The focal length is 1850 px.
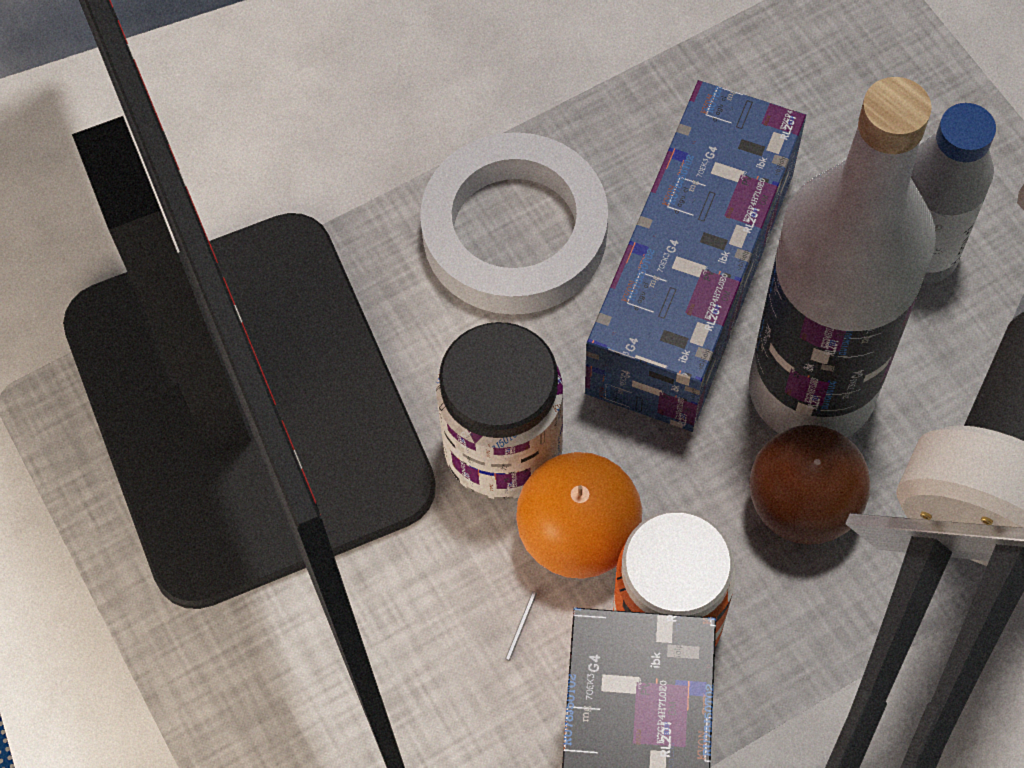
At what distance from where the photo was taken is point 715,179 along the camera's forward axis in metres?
1.075

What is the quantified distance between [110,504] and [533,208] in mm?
314

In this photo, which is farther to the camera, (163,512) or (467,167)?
(467,167)

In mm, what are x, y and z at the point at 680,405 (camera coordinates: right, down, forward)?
(96, 12, 1060)

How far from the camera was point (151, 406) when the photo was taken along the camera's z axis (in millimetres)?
1091

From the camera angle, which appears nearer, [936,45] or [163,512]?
[163,512]

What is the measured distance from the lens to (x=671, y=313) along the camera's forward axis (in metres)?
1.040

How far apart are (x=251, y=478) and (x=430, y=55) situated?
0.313m

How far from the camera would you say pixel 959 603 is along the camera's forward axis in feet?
3.412

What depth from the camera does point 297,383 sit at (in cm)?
109.5

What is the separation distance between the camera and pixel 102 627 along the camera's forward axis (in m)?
1.046

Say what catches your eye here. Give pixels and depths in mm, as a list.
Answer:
- jar (499, 408): 983 mm

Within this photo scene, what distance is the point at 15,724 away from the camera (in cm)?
102.4

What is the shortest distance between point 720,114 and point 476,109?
0.172m

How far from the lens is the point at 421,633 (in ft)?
3.412

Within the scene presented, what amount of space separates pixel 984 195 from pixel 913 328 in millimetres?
103

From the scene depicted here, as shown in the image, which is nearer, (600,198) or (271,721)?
(271,721)

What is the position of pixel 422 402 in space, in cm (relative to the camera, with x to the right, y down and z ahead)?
(-5.3, 1.1, 109.9)
